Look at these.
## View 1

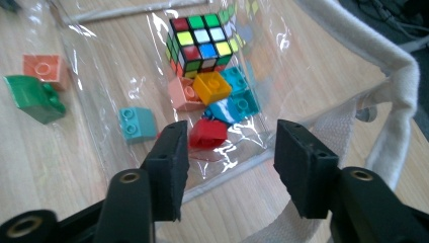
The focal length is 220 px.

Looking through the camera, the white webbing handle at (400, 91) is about 8 centimeters away.
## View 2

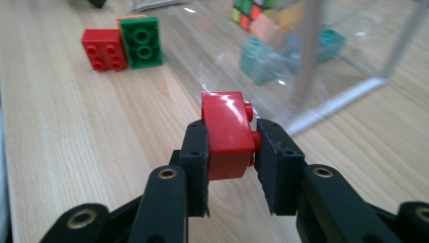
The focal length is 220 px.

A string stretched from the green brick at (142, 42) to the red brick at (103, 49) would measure 3 centimeters.
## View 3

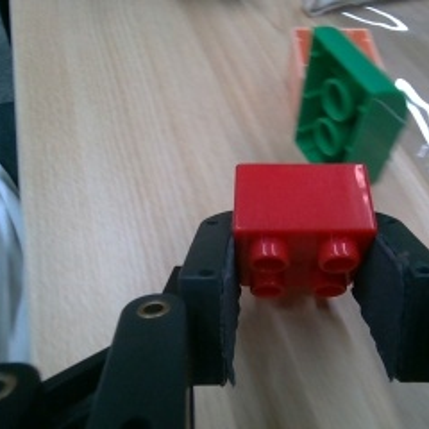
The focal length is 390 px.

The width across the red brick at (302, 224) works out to 3 centimeters.
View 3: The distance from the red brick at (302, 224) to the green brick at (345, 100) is 5 centimeters.
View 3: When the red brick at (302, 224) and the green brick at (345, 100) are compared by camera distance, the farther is the green brick.
